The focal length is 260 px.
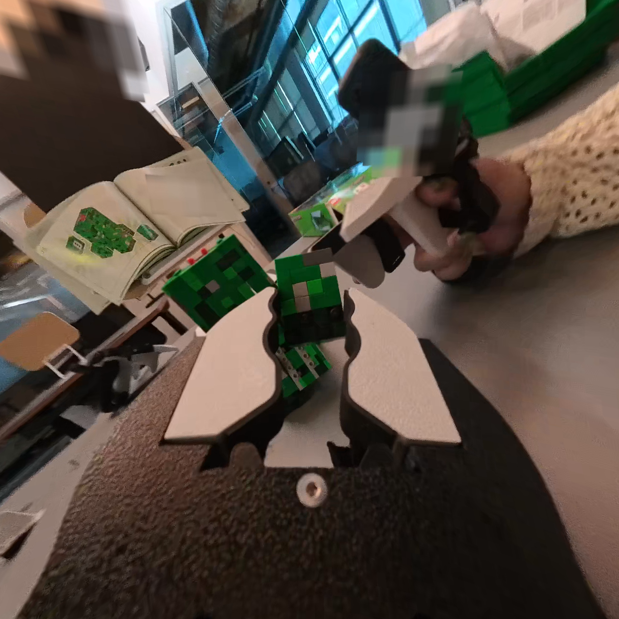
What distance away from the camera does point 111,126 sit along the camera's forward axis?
20.48 inches

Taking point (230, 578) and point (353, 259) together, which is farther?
point (353, 259)

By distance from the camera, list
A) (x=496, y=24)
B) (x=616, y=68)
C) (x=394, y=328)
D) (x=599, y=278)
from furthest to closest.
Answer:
1. (x=496, y=24)
2. (x=616, y=68)
3. (x=599, y=278)
4. (x=394, y=328)

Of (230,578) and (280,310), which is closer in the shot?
(230,578)

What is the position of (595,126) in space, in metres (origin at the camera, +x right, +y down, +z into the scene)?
(0.195, -0.124, 0.177)

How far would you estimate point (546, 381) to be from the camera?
13.5 cm

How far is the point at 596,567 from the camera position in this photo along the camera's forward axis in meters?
0.086

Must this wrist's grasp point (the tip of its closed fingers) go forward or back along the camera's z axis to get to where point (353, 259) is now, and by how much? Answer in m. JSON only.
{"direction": "forward", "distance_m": 0.057}

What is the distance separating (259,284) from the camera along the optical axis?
202 mm

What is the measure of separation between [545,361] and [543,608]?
0.143m

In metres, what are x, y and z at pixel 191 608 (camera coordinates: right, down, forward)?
(-0.017, 0.043, 0.037)

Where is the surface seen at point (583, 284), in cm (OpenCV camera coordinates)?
(17.2, -1.6, 16.3)

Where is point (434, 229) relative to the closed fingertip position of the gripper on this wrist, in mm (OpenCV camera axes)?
(72, -38, 8)

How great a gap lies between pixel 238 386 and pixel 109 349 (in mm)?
597

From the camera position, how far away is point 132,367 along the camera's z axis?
0.568m

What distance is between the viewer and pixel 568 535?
9.4 cm

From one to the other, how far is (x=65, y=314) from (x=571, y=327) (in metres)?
4.728

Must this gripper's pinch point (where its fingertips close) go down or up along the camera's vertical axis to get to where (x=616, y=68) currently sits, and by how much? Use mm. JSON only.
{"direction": "up", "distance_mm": 351}

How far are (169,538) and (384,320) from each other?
0.283 ft

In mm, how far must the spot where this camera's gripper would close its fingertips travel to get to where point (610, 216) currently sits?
209

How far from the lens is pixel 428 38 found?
46.0 centimetres

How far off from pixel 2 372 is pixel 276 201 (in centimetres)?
413.0

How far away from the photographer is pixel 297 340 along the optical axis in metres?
0.134

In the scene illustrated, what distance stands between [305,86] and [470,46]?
5.905 metres

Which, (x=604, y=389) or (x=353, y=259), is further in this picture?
(x=353, y=259)

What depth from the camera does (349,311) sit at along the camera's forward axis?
112mm

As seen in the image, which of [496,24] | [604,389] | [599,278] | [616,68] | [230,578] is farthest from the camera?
[496,24]
